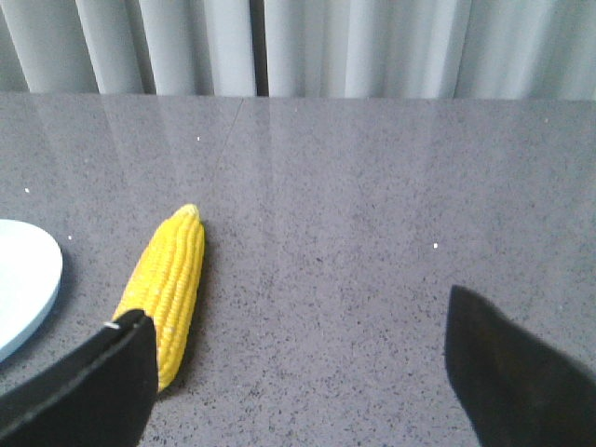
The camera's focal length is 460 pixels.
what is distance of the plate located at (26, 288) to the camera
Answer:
36.7 cm.
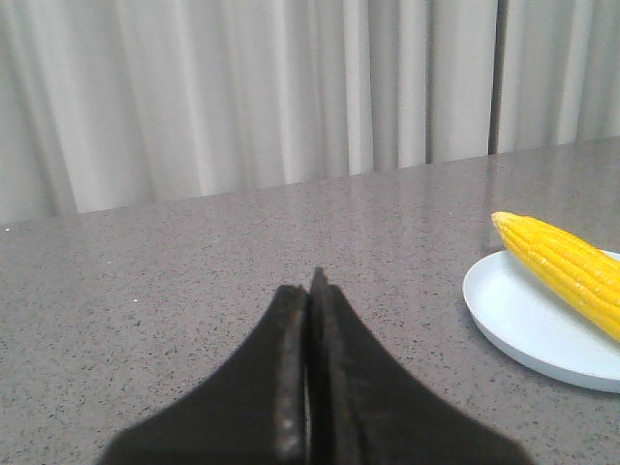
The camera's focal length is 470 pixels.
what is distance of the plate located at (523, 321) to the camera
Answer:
38.8 cm.
